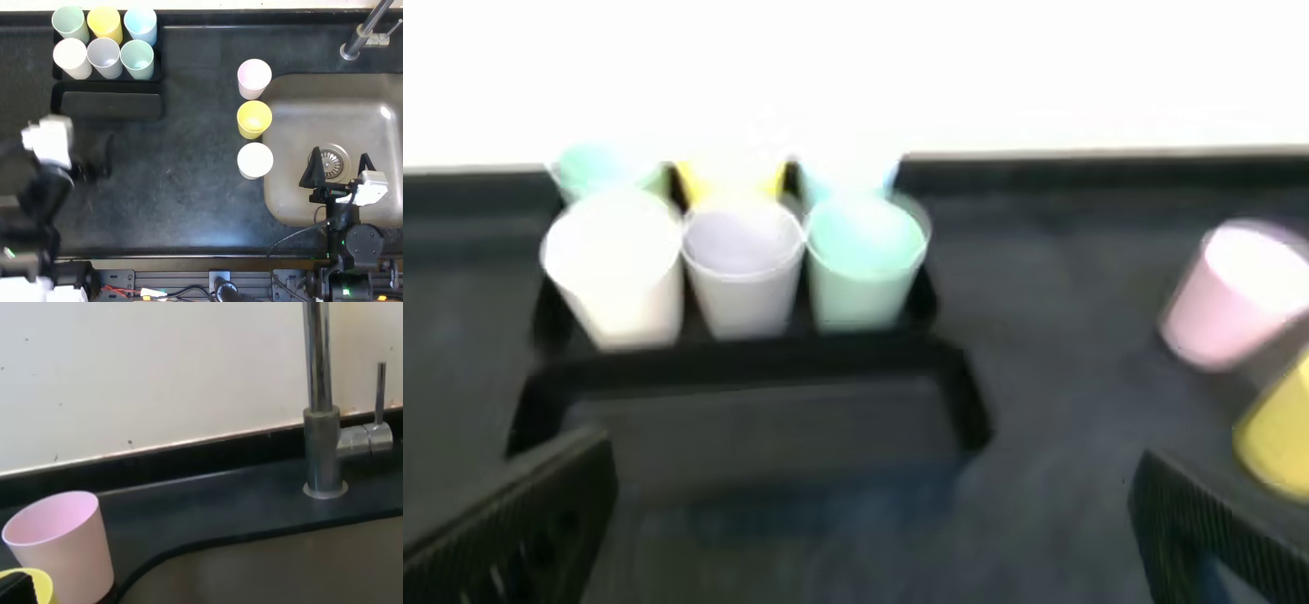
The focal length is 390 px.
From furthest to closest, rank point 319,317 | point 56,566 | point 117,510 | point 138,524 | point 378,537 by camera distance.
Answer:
point 117,510
point 138,524
point 378,537
point 319,317
point 56,566

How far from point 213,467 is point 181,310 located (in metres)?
0.194

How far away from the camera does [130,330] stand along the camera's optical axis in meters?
0.455

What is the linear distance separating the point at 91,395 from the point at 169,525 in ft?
0.616

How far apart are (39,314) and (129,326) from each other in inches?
3.92

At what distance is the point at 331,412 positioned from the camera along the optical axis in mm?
398

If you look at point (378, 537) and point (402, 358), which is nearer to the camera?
point (378, 537)

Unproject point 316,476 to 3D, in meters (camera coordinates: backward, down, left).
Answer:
(-0.420, 0.026, -0.127)

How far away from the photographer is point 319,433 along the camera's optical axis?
1.308 ft

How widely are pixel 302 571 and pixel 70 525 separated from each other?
239 millimetres

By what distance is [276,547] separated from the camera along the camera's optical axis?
1.288 feet

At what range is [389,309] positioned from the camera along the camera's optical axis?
0.462 m

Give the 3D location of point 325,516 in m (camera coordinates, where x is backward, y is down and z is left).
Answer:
(-0.391, 0.066, -0.129)

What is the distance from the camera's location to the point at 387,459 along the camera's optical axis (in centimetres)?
47.5

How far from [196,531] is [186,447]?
125 mm

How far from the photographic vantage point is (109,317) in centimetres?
45.0

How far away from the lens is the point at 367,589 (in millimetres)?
413

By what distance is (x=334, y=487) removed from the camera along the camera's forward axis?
0.421m

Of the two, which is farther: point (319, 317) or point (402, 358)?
point (402, 358)

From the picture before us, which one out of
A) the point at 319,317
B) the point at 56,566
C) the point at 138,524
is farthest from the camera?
the point at 138,524

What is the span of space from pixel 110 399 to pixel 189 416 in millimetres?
99

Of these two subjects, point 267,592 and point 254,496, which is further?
point 254,496

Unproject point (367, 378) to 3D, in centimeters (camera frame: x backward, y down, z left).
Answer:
(-49.1, -9.5, -21.4)
